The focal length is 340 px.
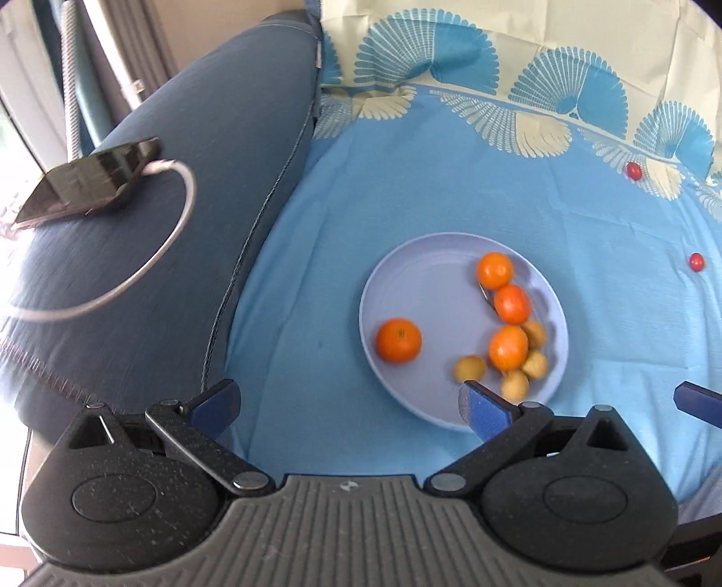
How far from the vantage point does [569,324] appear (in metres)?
0.292

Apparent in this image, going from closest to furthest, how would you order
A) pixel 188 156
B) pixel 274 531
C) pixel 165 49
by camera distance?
pixel 274 531 → pixel 188 156 → pixel 165 49

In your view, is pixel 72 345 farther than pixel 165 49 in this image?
No

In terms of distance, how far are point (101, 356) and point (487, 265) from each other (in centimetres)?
31.7

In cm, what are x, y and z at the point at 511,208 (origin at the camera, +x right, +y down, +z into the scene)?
(19.9, -11.7, 37.4)

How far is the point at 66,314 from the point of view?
147mm

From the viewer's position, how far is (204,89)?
0.284m

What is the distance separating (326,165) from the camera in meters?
0.403

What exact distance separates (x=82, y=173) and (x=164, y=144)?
3.08 inches

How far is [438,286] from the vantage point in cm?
31.3

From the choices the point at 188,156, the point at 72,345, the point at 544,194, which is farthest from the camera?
the point at 544,194

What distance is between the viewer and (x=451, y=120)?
1.466 ft

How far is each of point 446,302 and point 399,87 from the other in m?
0.406

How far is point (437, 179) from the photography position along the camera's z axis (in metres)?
0.397

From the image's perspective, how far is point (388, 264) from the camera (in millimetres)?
309

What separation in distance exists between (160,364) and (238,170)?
7.49 inches

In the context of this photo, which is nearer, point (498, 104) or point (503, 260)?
point (503, 260)

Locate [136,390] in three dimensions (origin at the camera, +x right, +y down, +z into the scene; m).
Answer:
(-0.134, 0.055, 0.173)

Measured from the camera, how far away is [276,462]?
246 millimetres

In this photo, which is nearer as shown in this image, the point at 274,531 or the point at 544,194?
the point at 274,531

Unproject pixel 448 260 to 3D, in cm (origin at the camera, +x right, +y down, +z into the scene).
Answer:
(9.6, -4.1, 32.4)

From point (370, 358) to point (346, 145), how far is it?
12.20 inches

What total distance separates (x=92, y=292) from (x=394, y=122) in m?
0.452
